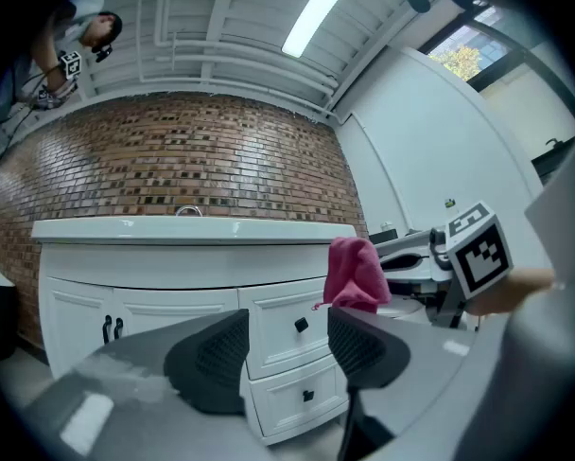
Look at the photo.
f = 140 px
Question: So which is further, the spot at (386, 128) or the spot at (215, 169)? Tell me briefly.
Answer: It would be the spot at (386, 128).

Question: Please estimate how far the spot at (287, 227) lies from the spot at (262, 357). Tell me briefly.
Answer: Somewhere around 31.1cm.

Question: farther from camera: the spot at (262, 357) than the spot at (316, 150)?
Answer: no

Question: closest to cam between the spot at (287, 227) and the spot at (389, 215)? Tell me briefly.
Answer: The spot at (287, 227), by the look of it.

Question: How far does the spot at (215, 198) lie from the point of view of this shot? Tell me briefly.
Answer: Somewhere near 81.3cm.

